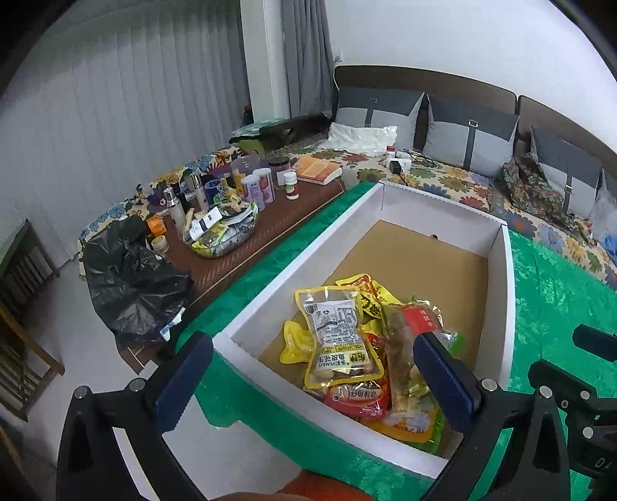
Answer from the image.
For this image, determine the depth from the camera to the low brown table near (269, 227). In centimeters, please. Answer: 70.2 centimeters.
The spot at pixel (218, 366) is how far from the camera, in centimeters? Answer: 30.5 centimeters.
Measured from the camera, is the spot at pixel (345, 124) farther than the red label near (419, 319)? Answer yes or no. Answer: Yes.
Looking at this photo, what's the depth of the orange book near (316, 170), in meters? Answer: 0.935 meters.
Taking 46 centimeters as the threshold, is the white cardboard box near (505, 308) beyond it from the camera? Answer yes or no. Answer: No.
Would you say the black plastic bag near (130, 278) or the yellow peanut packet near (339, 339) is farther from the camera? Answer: The black plastic bag.
